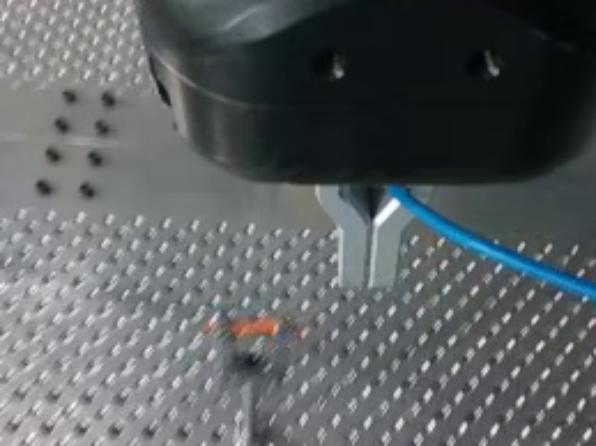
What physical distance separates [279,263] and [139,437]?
148 mm

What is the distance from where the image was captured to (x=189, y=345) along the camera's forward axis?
0.45 m

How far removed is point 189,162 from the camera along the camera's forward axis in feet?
1.75

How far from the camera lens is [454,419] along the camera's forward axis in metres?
0.44

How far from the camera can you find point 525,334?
0.47 m

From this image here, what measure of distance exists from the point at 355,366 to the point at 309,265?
0.08 m

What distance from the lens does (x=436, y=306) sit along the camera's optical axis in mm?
481

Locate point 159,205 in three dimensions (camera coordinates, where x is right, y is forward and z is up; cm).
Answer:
(-10.0, 51.1, 1.3)

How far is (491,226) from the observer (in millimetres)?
523

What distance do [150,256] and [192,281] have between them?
1.40 inches

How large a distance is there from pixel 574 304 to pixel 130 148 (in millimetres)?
346

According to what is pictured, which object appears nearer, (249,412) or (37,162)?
(249,412)

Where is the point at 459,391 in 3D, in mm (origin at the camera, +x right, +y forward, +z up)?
(104, 448, -109)

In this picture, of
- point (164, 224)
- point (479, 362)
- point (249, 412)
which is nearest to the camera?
point (249, 412)

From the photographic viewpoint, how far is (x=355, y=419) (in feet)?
1.42

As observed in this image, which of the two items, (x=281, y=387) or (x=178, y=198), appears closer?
(x=281, y=387)

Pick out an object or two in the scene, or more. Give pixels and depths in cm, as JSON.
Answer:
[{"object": "blurred post", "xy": [247, 412], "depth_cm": 42.4}, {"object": "orange clip", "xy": [249, 327], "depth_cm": 46.2}]

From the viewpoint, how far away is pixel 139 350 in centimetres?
44.9
